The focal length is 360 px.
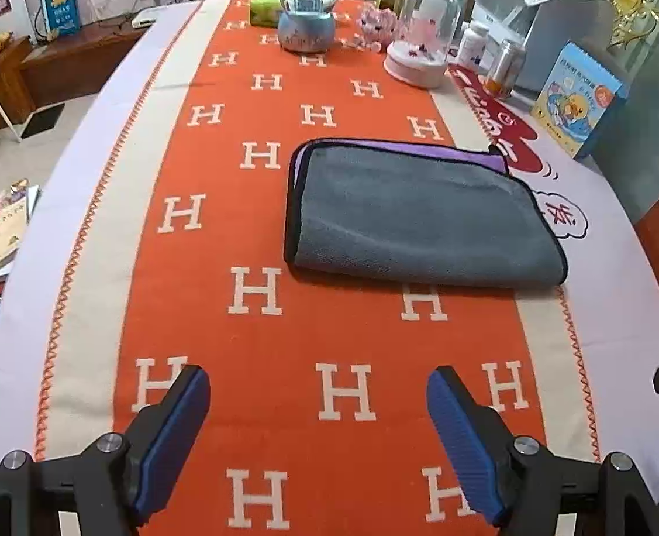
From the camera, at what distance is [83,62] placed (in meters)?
1.428

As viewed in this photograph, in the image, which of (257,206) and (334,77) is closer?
(257,206)

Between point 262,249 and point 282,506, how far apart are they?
0.732 feet

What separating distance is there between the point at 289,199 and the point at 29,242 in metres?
0.306

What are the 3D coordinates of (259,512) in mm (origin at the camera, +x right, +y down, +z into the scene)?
(-49, 178, 215)

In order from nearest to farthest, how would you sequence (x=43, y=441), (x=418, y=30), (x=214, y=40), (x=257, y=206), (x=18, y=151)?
(x=43, y=441), (x=257, y=206), (x=418, y=30), (x=214, y=40), (x=18, y=151)

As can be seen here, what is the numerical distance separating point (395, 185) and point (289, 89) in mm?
237

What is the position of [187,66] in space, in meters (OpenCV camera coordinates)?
(-0.235, -0.342, 0.504)

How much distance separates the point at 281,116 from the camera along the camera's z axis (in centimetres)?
44.2

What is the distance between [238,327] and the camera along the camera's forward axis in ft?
0.951

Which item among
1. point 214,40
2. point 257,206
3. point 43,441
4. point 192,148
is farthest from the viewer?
point 214,40

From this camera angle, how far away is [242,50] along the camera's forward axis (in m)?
0.543

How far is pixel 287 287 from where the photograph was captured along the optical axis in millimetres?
314

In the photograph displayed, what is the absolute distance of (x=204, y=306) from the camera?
296 millimetres

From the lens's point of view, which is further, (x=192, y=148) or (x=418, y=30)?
(x=418, y=30)

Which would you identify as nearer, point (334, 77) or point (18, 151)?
point (334, 77)

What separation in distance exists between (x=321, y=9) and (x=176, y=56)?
0.881 feet

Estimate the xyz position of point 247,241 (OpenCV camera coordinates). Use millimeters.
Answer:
(-78, -25, 335)

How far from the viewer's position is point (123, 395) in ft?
0.801

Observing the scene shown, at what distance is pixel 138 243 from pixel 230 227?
94mm

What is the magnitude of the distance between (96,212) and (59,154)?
5.264 feet

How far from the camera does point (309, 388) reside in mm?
271

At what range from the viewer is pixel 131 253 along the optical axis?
1.026 ft
